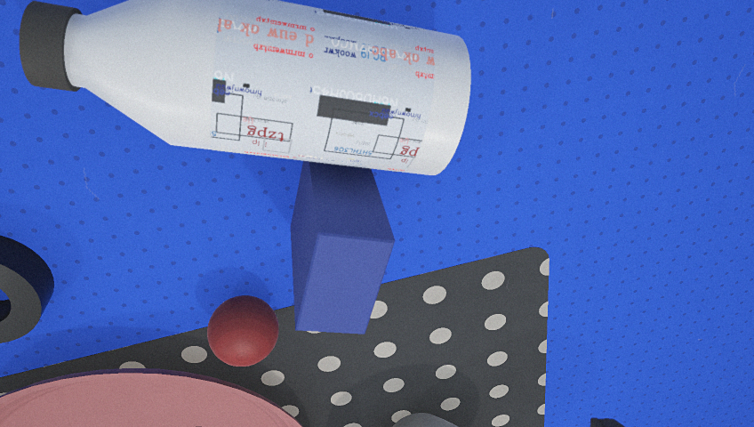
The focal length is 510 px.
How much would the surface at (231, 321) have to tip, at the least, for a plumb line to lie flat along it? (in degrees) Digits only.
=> 28
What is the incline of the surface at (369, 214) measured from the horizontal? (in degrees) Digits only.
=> 90
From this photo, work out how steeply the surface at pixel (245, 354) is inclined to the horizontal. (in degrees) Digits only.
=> 7
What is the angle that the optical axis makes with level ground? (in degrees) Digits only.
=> 55
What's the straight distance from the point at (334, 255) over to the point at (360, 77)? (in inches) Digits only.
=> 2.7
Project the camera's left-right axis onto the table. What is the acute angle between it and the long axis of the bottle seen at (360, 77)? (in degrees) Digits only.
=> 12
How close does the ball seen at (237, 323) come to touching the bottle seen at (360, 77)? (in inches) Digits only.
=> 4.0
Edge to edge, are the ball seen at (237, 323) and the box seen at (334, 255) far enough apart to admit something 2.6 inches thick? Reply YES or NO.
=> NO
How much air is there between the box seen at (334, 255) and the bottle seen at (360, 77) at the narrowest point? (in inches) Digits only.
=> 0.3
